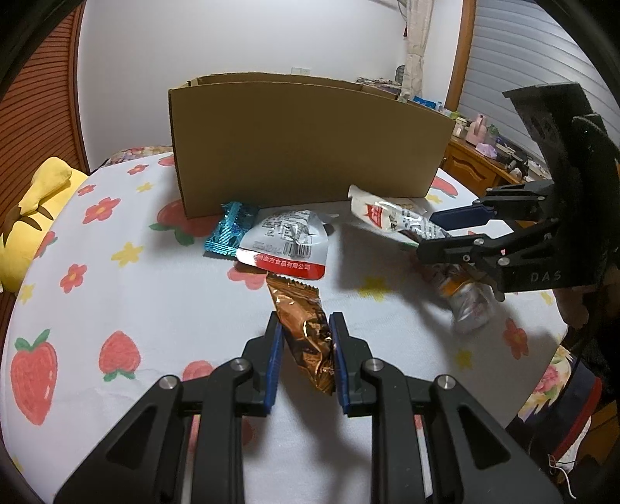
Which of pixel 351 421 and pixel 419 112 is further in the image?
pixel 419 112

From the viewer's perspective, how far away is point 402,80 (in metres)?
1.662

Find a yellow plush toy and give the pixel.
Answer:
[35,217]

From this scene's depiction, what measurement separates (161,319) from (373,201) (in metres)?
0.175

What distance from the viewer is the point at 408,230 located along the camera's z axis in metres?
0.165

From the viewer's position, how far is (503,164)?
1.041m

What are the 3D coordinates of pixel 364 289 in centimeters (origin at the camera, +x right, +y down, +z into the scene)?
(4.2, 2.4, 17.4)

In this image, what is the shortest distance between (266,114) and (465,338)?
0.766 ft

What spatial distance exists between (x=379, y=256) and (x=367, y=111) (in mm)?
132

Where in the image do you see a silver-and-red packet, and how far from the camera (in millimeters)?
(288, 244), 178 millimeters

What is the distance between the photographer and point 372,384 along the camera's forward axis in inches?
2.84

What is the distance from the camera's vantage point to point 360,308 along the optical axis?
0.162m

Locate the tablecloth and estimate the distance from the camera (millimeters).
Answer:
(116, 309), 127 millimeters

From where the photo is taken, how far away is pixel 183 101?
0.127 metres

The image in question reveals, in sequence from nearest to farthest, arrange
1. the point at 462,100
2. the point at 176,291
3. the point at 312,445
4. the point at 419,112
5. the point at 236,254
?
the point at 312,445
the point at 176,291
the point at 236,254
the point at 419,112
the point at 462,100

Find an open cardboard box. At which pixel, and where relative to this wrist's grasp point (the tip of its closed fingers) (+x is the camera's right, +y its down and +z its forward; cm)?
(302, 146), offset (-0.5, -13.1, 6.1)

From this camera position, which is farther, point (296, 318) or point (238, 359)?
point (296, 318)

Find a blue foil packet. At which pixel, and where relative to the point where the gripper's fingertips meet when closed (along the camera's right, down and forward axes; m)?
[228,232], offset (-0.063, -0.054, 0.049)

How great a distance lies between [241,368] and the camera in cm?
7.5

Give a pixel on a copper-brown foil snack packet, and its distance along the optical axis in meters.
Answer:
[303,329], 0.105 meters

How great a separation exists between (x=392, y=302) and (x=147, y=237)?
21.7 centimetres

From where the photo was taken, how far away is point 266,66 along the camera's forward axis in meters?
1.466

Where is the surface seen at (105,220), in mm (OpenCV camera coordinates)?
(-225, -41, 189)
